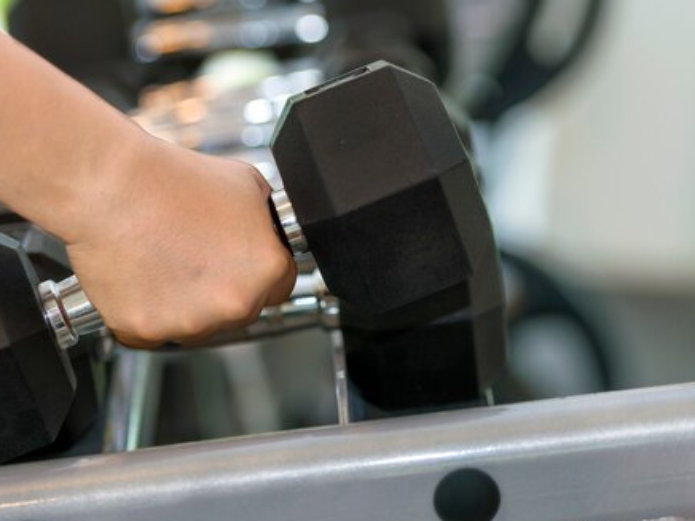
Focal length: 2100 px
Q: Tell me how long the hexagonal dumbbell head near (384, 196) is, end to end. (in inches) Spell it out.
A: Four inches
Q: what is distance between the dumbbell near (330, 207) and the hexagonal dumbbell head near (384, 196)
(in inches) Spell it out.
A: One inch
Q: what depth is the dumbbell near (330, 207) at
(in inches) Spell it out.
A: Thirty-three inches
